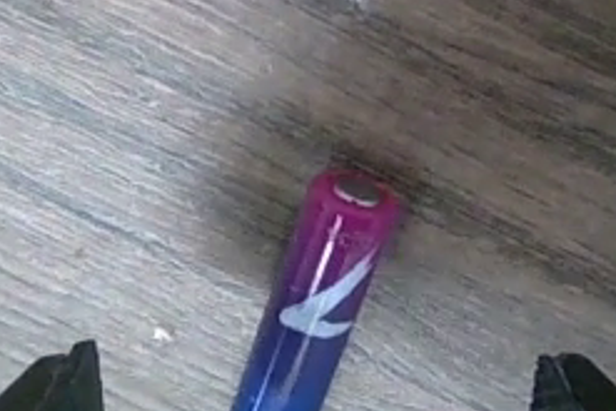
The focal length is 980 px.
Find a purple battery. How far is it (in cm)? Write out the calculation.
Position in the image: (347, 215)
Opposite edges: (259, 325), (340, 357)
Size in pixels = sqrt((340 - 259)**2 + (357 - 325)**2) = 87 px
Actual size ~ 1.0 cm
Distance from the camera = focal length * actual size / size in pixels = 980 * 1.0 / 87 = 11.3 cm
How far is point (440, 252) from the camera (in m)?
0.115
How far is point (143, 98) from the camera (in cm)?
11.6
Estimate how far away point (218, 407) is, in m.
0.125
